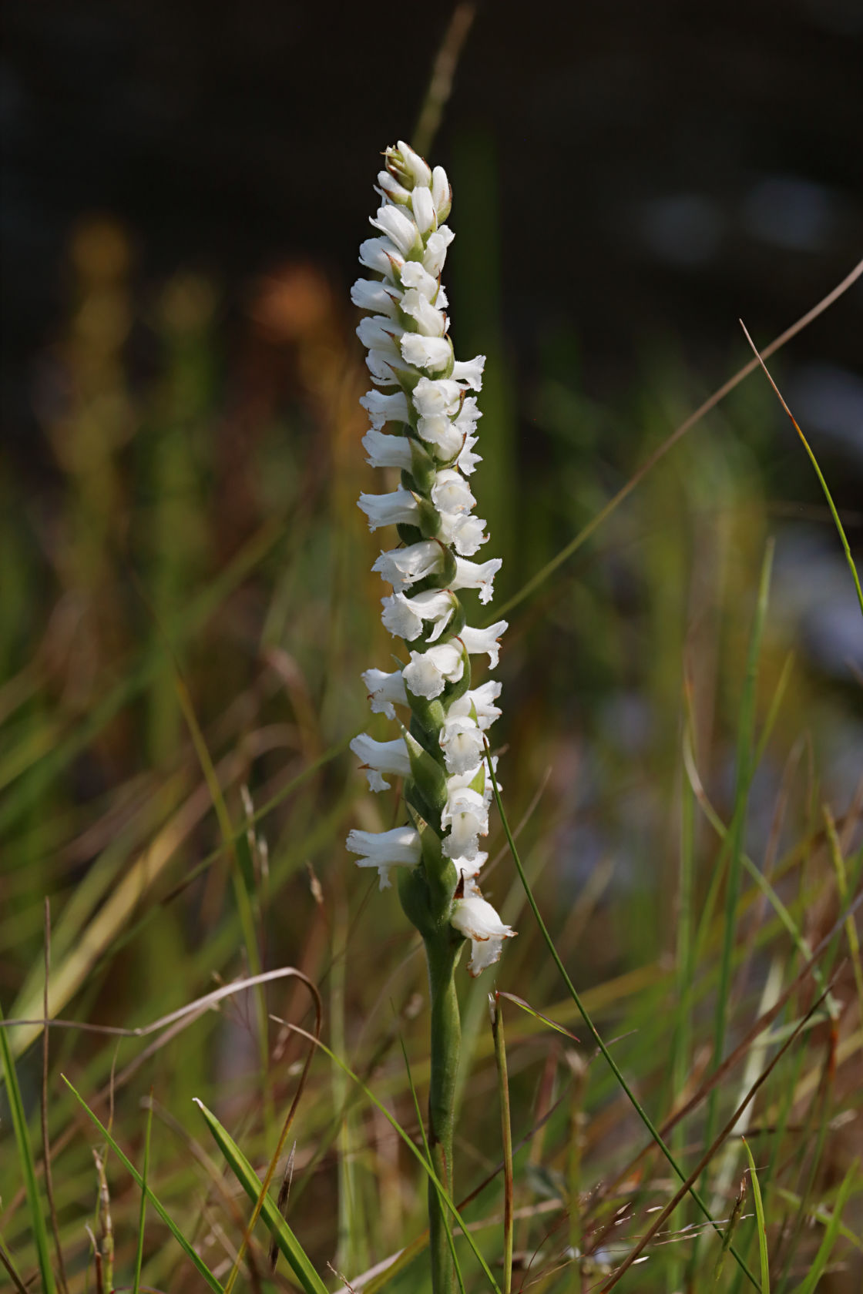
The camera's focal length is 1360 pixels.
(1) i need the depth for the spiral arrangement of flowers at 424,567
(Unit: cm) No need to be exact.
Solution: ~19 cm
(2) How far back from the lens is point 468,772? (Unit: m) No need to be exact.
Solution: ~0.19 m
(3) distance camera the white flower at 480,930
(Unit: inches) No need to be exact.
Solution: ~7 in
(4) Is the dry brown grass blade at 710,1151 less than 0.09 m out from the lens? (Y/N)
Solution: N
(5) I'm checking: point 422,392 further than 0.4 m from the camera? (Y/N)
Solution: N
